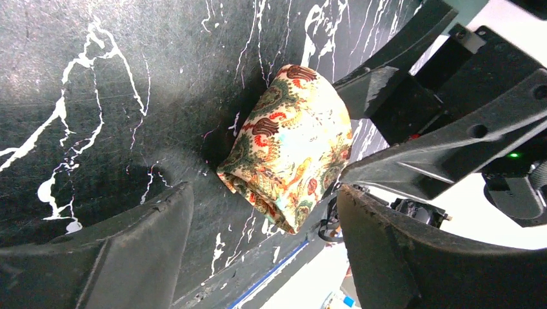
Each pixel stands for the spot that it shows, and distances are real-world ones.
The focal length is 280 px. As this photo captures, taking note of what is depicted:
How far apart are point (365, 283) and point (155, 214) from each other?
0.083m

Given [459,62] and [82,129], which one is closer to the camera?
[82,129]

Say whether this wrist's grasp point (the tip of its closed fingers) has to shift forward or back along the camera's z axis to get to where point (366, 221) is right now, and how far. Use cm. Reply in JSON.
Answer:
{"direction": "back", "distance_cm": 4.5}

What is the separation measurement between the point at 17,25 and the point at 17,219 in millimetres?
67

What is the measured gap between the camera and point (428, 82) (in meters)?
0.213

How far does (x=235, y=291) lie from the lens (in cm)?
27.7

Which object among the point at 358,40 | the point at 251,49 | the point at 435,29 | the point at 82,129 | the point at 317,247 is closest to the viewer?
the point at 82,129

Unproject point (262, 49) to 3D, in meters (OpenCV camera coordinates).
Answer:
(-0.004, -0.066, 0.169)

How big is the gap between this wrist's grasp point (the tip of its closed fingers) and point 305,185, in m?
0.026

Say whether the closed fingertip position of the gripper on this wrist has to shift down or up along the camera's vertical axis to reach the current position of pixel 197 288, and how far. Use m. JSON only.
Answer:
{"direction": "down", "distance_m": 0.086}

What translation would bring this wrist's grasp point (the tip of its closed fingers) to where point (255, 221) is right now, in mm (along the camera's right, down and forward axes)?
(-9, 41, 103)

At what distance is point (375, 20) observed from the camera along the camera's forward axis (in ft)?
0.956

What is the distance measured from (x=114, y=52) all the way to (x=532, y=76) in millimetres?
204

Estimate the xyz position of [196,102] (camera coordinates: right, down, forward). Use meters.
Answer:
(-0.038, -0.029, 0.145)

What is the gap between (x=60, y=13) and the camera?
8.8 centimetres

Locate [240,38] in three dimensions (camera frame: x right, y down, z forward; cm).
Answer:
(-1.5, -6.5, 15.2)

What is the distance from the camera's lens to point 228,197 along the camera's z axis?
202mm

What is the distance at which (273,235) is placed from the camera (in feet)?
0.983

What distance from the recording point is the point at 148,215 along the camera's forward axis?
0.317ft

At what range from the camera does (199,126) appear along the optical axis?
0.153 m

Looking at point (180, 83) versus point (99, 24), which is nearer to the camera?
point (99, 24)

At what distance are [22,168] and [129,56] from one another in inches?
2.17

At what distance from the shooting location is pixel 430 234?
8.0cm

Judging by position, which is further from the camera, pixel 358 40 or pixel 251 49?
pixel 358 40

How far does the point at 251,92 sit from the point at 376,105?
11.6 centimetres

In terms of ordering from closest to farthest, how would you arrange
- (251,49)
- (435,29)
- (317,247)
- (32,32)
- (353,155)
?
(32,32) < (251,49) < (435,29) < (353,155) < (317,247)

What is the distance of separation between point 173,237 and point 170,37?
0.086m
